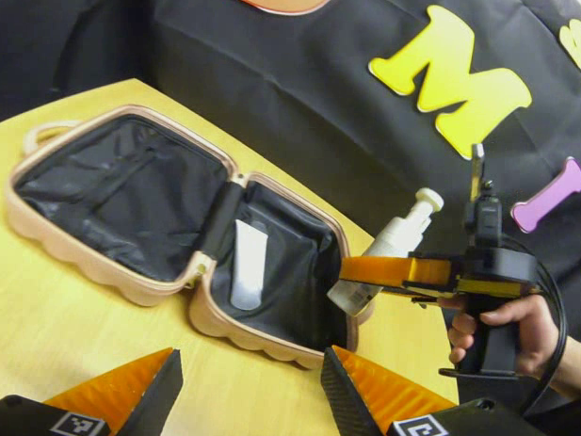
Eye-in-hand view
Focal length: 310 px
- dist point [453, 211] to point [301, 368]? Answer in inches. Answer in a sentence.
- The actual distance between point [453, 211] and point [301, 368] is close to 24.6 inches.
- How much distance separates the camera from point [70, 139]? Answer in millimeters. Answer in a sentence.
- From where the picture was taken, point [70, 139] is about 275 millimeters away.
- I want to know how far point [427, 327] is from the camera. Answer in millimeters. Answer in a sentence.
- Point [427, 327] lies at roughly 674 millimeters from the camera.
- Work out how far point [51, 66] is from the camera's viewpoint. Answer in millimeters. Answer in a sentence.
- Along the camera's viewing axis, point [51, 66] is 503 millimeters out.
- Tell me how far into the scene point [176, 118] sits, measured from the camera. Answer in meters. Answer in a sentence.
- In this image, the depth of point [176, 118] is roughly 0.605 meters.
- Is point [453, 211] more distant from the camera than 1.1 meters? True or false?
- false
